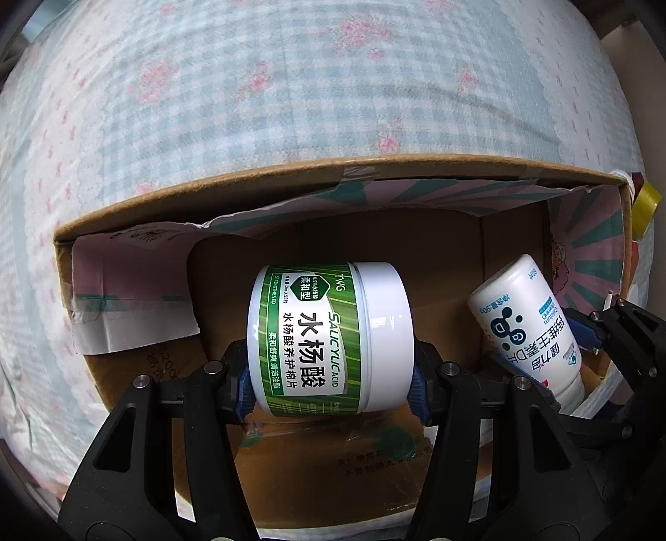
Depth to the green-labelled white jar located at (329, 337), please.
~0.078m
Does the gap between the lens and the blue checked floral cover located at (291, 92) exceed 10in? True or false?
false
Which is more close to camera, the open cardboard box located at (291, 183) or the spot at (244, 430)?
the open cardboard box located at (291, 183)
